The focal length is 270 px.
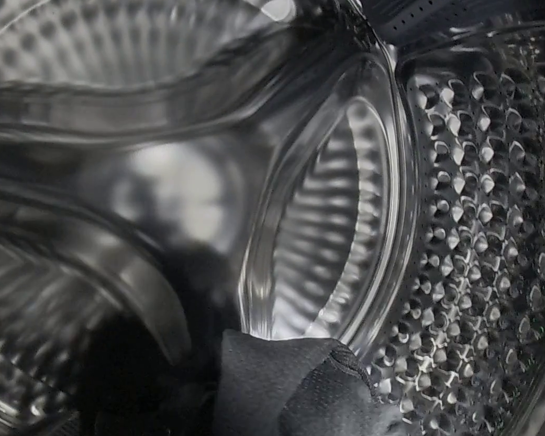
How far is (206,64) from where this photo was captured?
17.3cm

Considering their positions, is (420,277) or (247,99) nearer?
(247,99)

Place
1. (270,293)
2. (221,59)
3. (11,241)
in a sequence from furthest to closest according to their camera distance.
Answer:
(270,293)
(221,59)
(11,241)

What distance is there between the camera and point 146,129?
0.156 metres

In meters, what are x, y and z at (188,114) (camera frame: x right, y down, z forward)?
(-0.050, -0.067, 0.166)

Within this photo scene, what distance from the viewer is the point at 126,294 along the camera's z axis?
15.3 cm

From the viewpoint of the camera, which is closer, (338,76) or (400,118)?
(338,76)

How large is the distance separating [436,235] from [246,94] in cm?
22.3

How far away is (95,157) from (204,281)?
109 mm

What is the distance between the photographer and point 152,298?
0.161 m

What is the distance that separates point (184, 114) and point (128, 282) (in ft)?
0.377

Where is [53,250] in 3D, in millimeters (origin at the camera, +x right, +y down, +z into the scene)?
(-136, 16, 134)

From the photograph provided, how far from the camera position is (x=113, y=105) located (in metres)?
0.145

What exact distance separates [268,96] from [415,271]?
0.219 m

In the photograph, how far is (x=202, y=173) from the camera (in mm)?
177

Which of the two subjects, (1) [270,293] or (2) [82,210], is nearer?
(2) [82,210]

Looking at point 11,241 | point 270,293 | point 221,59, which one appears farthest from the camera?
point 270,293

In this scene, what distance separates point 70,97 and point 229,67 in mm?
105

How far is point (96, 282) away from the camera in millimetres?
144

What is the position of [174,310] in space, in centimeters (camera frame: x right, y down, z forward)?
(-6.5, 6.2, 16.7)

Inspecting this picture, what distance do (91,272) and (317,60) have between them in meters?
0.239

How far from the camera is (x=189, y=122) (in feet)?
0.549

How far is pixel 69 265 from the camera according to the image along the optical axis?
137 millimetres
